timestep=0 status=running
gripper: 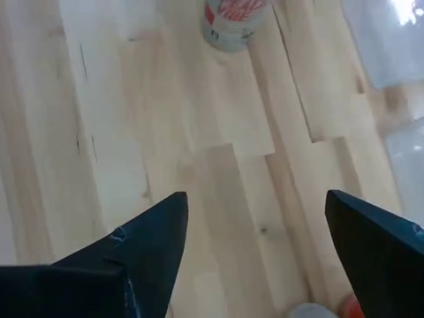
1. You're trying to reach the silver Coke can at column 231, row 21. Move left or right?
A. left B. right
A
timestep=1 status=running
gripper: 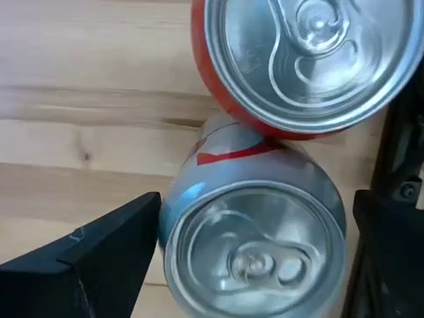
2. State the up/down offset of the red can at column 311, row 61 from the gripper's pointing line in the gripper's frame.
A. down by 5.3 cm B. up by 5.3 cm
B
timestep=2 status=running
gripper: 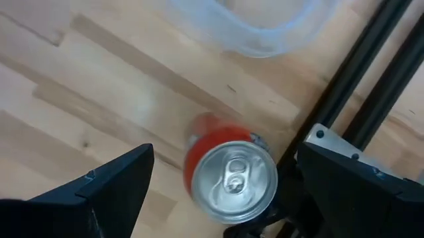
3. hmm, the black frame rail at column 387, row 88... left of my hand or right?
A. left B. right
B
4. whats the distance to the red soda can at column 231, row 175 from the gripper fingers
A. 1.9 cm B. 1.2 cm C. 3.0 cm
C
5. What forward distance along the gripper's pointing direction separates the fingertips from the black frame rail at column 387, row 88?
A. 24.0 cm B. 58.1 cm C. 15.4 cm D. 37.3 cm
C
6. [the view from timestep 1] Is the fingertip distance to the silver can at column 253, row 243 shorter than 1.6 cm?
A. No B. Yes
A
